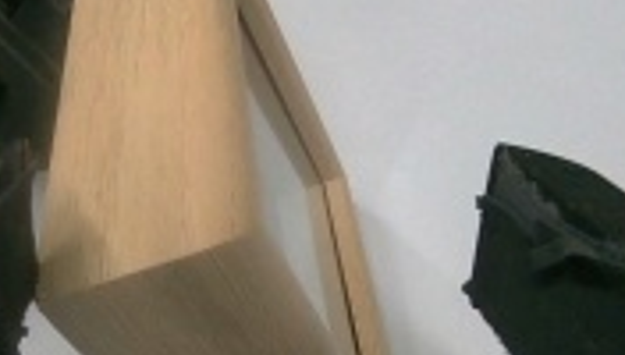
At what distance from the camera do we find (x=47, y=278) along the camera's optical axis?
8.4 centimetres

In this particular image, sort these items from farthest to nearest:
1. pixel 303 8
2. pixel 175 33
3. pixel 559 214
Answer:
pixel 303 8
pixel 175 33
pixel 559 214

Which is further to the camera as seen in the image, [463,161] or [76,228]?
[463,161]

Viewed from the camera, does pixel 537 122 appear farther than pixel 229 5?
Yes

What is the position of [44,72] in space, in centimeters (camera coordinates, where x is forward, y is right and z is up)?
(17.4, -6.3, 2.5)

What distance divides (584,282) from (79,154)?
0.059 metres

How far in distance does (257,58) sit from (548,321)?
0.121m

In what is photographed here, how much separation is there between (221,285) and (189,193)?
13mm

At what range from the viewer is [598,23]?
0.353 metres

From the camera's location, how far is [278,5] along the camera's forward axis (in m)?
0.353

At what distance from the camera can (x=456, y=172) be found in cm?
28.3

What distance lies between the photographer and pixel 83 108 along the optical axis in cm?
10.7

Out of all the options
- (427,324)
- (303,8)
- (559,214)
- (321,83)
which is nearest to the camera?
(559,214)

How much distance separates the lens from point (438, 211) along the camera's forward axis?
26.8cm

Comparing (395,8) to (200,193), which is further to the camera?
(395,8)

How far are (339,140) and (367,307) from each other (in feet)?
0.266

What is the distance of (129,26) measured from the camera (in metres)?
0.123

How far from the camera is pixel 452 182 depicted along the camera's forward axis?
0.914 feet

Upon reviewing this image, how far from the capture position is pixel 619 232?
0.080 meters

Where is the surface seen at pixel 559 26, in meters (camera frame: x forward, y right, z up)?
(0.350, 0.103, 0.065)

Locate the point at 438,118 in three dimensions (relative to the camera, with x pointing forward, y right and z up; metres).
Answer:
(0.303, 0.046, 0.022)
